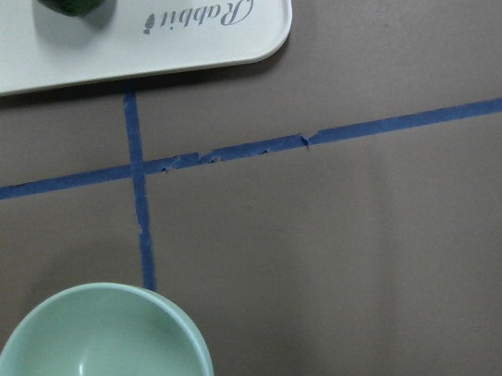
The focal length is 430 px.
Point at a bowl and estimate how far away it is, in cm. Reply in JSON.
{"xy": [99, 333], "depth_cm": 29.6}
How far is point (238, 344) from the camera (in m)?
0.301
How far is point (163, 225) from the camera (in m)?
0.316
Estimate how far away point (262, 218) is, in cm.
31.1
